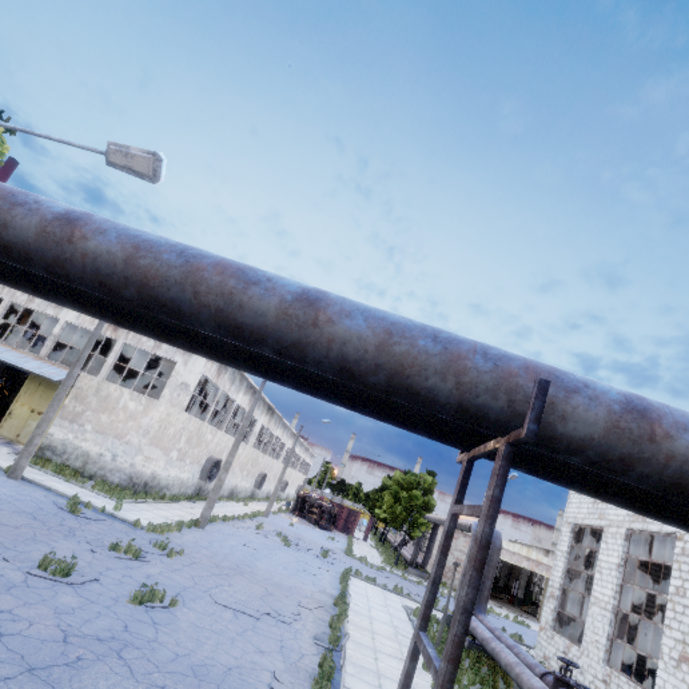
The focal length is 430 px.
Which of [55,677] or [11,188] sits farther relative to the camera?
[55,677]

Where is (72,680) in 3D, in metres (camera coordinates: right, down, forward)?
(-4.28, 5.30, 6.41)

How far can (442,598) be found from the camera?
95.4ft

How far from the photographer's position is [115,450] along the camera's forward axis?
2416 centimetres

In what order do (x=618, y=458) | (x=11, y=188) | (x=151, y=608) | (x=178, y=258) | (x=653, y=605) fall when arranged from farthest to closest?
(x=653, y=605), (x=151, y=608), (x=11, y=188), (x=178, y=258), (x=618, y=458)

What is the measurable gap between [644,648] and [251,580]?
1938 cm

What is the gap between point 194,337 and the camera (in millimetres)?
3954

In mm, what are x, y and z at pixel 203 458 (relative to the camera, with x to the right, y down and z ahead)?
(-10402, 8553, 31226)

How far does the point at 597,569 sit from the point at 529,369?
794 inches

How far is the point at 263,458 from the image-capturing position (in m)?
48.8

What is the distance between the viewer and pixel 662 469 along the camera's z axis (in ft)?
8.35

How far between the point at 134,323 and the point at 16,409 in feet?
90.3

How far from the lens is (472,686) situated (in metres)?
12.9

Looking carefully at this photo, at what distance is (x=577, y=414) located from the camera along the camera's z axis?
260 centimetres

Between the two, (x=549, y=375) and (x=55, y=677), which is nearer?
(x=549, y=375)

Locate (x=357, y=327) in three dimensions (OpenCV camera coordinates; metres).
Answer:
(0.09, -0.10, 2.83)

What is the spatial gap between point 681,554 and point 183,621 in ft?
51.1

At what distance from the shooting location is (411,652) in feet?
10.4

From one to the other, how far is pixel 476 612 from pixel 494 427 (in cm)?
2201

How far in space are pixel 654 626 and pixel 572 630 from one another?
4.13 metres

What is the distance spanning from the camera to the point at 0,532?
11.4 meters

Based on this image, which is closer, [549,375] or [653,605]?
[549,375]

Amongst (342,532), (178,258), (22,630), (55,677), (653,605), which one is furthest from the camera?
(342,532)
